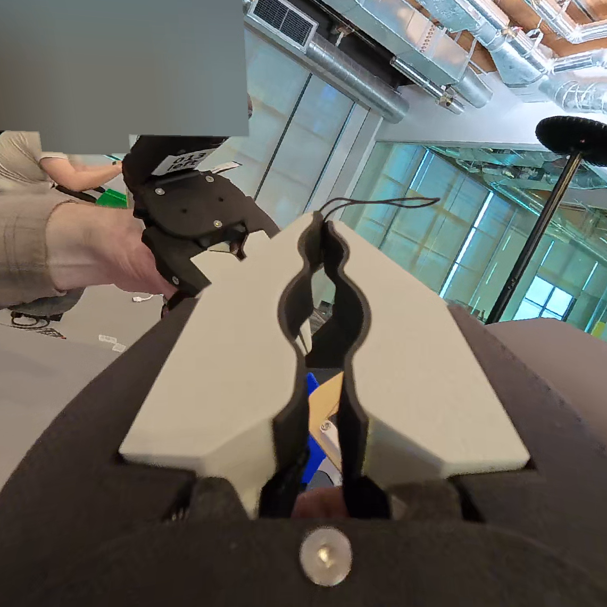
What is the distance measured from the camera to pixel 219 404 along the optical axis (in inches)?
2.95

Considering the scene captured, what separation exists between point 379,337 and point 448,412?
0.020 metres

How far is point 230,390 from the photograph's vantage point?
0.077m

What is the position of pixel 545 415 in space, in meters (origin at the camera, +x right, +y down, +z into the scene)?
(0.040, 0.018, 0.071)

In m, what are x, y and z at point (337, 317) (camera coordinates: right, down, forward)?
(0.009, 0.003, 0.110)

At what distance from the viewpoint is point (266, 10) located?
401.6cm

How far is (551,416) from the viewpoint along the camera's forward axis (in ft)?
0.234

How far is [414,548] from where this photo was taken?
0.053 metres

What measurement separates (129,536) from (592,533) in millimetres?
58

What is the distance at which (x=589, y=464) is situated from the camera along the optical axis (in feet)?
0.212

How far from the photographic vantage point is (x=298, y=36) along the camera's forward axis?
421.3cm

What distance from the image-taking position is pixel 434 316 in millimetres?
91

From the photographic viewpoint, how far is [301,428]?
8.1 centimetres

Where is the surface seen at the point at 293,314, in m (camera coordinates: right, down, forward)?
(-0.002, 0.002, 0.101)
